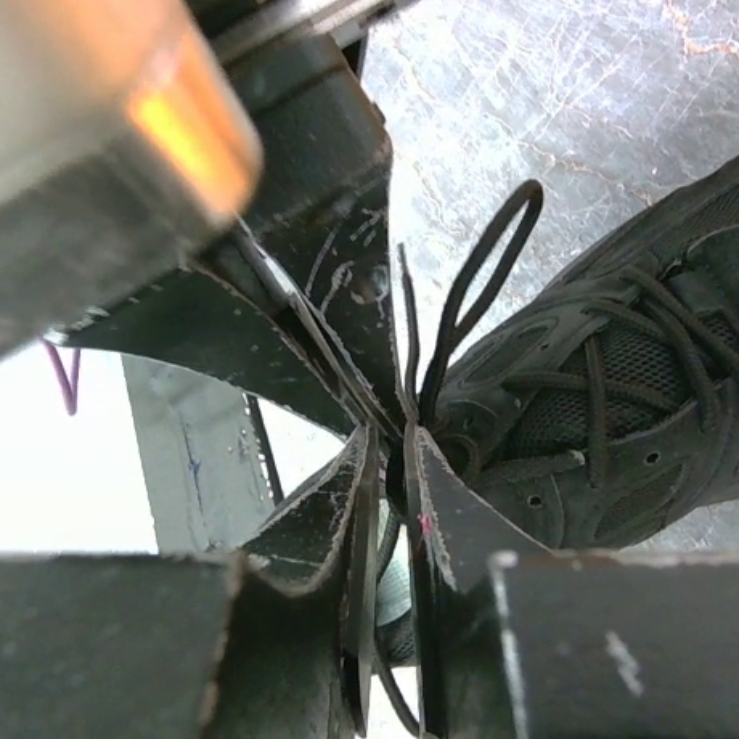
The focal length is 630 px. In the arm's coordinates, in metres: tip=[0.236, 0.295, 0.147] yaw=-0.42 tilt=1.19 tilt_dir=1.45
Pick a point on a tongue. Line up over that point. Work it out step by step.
Tongue: at (736, 273)
Going straight down, the gripper lands at: (392, 442)
Offset right in the image ≈ 0.071 m
Offset up in the image ≈ 0.044 m
Image right, in the arm's axes = (cos(yaw), sin(yaw)) = (cos(-0.42), sin(-0.42)) = (0.913, -0.408)
Image up, in the arm's axes = (-sin(yaw), cos(yaw)) = (0.408, 0.913)
Move = offset right · image right + offset up · image up = 0.071 · (0.913, -0.408) + 0.044 · (0.408, 0.913) = (0.083, 0.011) m
New position = tip + move = (0.236, 0.295) + (0.083, 0.011) = (0.319, 0.306) m
Distance to move = √(0.083² + 0.011²) = 0.084 m
Lined up to begin with (within 0.02 m)? 0.084 ≥ 0.02, so no
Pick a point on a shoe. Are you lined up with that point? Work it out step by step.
Shoe: at (722, 349)
Going straight down, the gripper lands at: (392, 442)
Offset right in the image ≈ 0.066 m
Offset up in the image ≈ 0.023 m
Image right, in the arm's axes = (cos(yaw), sin(yaw)) = (cos(-0.42), sin(-0.42)) = (0.913, -0.408)
Image up, in the arm's axes = (-sin(yaw), cos(yaw)) = (0.408, 0.913)
Move = offset right · image right + offset up · image up = 0.066 · (0.913, -0.408) + 0.023 · (0.408, 0.913) = (0.070, -0.006) m
New position = tip + move = (0.236, 0.295) + (0.070, -0.006) = (0.306, 0.289) m
Distance to move = √(0.070² + (-0.006)²) = 0.070 m
Lined up (within 0.02 m)? 0.070 ≥ 0.02, so no
